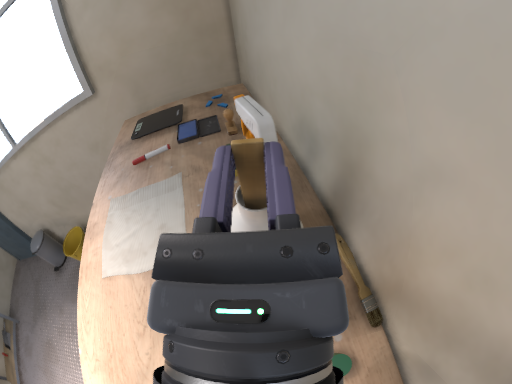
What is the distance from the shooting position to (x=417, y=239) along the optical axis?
16.3cm

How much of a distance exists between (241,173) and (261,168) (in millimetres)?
14

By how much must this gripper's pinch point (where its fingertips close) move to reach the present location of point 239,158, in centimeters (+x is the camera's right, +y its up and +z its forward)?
(-0.6, -0.4, -0.3)

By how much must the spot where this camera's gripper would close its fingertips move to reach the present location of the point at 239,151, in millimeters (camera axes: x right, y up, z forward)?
(-6, 0, -8)

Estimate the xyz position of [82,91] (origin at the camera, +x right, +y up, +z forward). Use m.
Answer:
(-0.856, 0.496, 0.633)

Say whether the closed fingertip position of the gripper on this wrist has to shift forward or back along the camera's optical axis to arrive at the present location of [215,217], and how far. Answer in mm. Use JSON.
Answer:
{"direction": "back", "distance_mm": 39}

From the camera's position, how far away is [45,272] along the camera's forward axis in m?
1.16

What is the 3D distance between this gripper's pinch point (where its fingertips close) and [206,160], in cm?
42.4

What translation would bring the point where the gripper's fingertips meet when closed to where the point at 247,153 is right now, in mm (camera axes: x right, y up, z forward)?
(-1, -1, -6)

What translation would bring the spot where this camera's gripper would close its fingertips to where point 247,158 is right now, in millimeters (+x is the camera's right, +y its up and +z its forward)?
(-1, -4, -3)

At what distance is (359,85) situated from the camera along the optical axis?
19.1 centimetres

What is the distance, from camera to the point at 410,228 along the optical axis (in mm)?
173

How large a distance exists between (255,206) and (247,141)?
0.217 feet

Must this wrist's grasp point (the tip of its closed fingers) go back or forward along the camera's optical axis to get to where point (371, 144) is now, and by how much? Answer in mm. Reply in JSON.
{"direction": "forward", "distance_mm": 82}

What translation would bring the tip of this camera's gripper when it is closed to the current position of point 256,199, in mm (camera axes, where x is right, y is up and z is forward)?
(5, -31, 31)

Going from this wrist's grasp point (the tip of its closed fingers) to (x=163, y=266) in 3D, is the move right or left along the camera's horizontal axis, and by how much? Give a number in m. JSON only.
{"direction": "left", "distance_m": 0.030}

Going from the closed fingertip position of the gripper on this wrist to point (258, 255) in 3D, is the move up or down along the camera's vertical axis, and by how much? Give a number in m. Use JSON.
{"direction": "down", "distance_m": 0.047}

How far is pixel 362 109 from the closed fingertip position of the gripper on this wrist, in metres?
0.17

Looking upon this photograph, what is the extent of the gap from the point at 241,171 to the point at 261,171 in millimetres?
13

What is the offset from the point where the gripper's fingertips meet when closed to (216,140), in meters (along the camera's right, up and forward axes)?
(-0.114, 0.130, 0.452)
